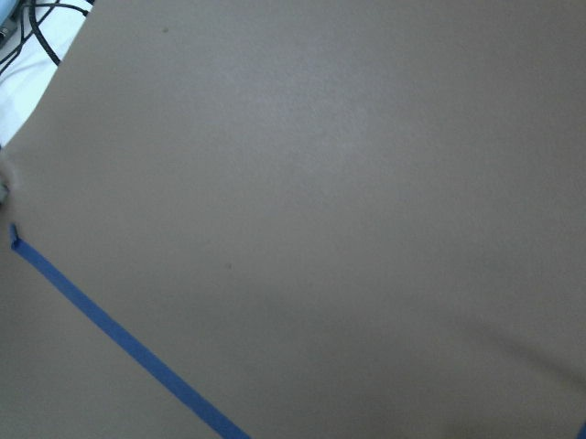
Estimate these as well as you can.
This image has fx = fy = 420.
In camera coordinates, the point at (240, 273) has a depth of 248 millimetres.
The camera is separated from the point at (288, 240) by 242 millimetres.
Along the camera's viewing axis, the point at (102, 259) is 284 millimetres out.
